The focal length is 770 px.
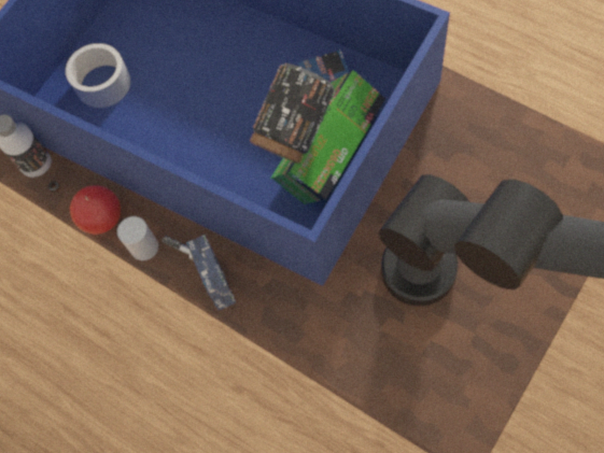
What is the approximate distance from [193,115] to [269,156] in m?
0.150

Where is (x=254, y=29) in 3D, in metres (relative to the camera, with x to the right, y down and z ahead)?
(-0.081, -0.336, 1.326)

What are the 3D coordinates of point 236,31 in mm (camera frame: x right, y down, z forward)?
(-112, -332, 1327)

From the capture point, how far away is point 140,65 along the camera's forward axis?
131.6cm

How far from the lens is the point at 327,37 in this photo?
4.263 feet

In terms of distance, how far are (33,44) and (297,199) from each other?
1.618 ft

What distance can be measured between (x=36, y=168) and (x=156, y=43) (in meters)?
0.297

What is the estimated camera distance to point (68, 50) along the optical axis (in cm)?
133.4

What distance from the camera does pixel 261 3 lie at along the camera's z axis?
1319 mm

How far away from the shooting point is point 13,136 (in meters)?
1.160

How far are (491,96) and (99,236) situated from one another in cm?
65.7

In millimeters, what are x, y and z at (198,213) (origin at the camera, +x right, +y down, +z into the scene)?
(-152, -19, 1140)

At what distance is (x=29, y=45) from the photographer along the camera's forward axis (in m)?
1.244

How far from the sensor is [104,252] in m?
2.004

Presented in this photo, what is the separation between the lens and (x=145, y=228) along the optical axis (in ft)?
3.681

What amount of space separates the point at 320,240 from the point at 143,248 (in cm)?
29.1

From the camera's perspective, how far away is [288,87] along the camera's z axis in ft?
3.423
